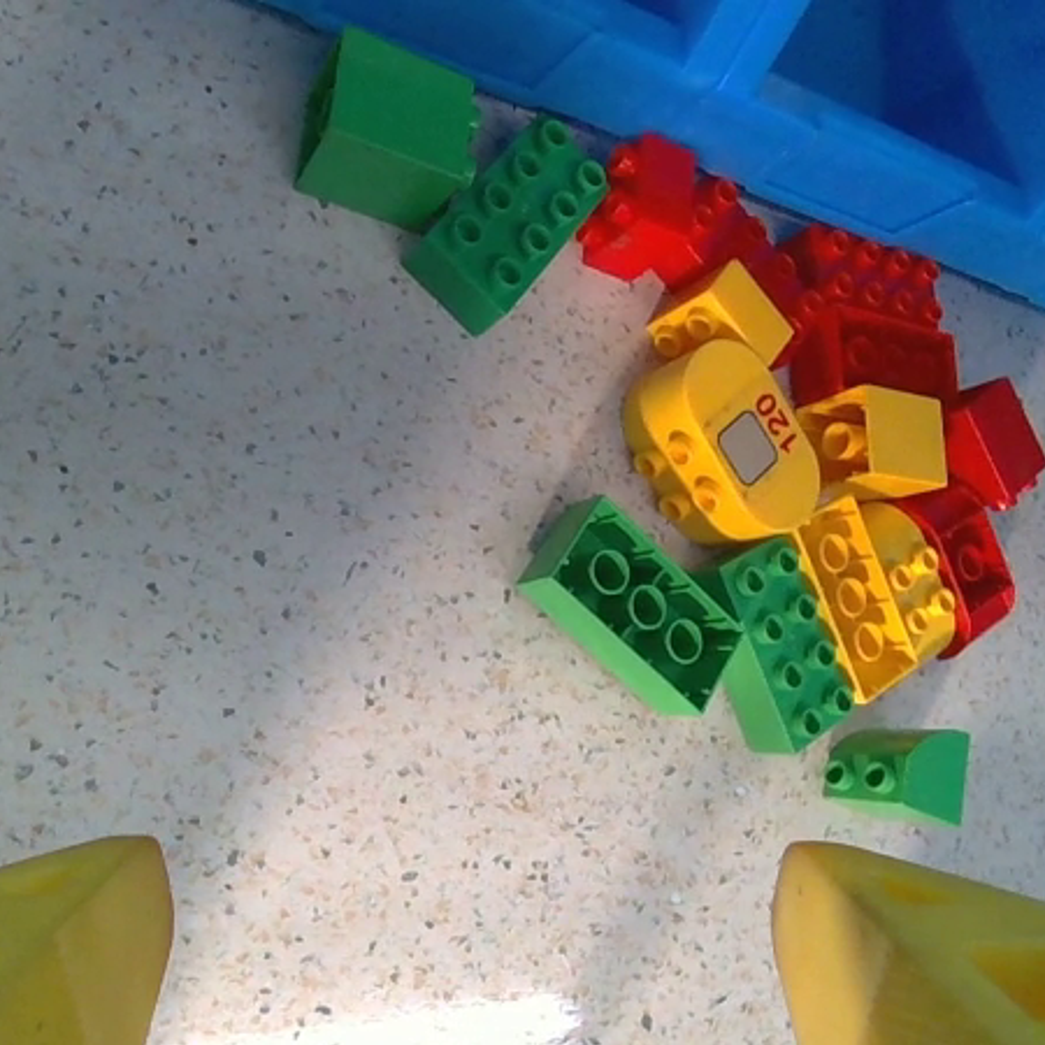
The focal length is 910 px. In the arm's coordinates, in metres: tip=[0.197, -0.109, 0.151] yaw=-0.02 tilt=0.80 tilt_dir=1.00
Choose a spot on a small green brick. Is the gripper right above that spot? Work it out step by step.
Small green brick: pixel (393, 117)
Spot straight below the gripper: (194, 792)
Gap right in the image ≈ 0.035 m
Gap up in the image ≈ 0.172 m
Image right, in the arm's axes = (cos(yaw), sin(yaw)) = (cos(-0.02), sin(-0.02)) = (1.000, -0.020)
Image up, in the arm's axes = (-sin(yaw), cos(yaw)) = (0.020, 1.000)
Move = gap right * image right + gap up * image up = 0.035 * (1.000, -0.020) + 0.172 * (0.020, 1.000) = (0.038, 0.171) m
Target = tip + move = (0.197, -0.109) + (0.038, 0.171) = (0.235, 0.062) m
Distance to move = sqrt(0.038^2 + 0.171^2) = 0.175 m
Lined up (within 0.02 m)? 0.175 >= 0.02, so no
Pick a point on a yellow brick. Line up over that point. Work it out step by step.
Yellow brick: pixel (878, 435)
Spot straight below the gripper: (194, 792)
Gap right in the image ≈ 0.210 m
Gap up in the image ≈ 0.112 m
Image right, in the arm's axes = (cos(yaw), sin(yaw)) = (cos(-0.02), sin(-0.02)) = (1.000, -0.020)
Image up, in the arm's axes = (-sin(yaw), cos(yaw)) = (0.020, 1.000)
Move = gap right * image right + gap up * image up = 0.210 * (1.000, -0.020) + 0.112 * (0.020, 1.000) = (0.212, 0.108) m
Target = tip + move = (0.197, -0.109) + (0.212, 0.108) = (0.409, -0.001) m
Distance to move = sqrt(0.212^2 + 0.108^2) = 0.238 m
Already lined up (within 0.02 m)? 0.238 >= 0.02, so no
